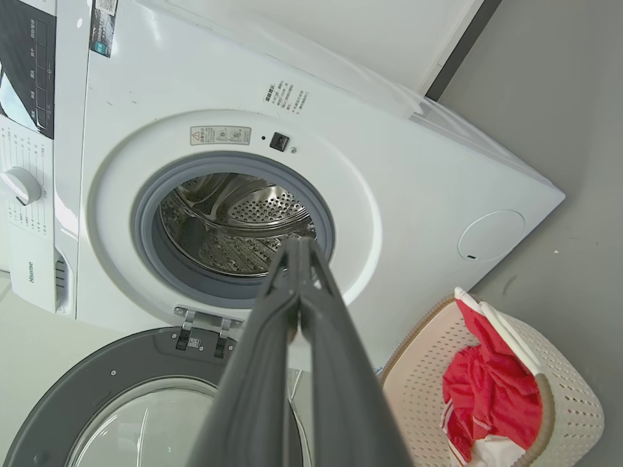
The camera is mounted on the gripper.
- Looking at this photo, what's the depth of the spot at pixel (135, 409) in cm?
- 50.3 centimetres
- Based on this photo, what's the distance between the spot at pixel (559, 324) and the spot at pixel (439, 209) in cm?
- 26.2 centimetres
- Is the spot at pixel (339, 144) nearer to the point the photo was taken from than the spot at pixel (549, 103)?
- yes
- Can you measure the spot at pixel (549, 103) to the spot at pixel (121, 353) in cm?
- 94.0 centimetres
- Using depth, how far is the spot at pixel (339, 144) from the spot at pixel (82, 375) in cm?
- 55.9 centimetres
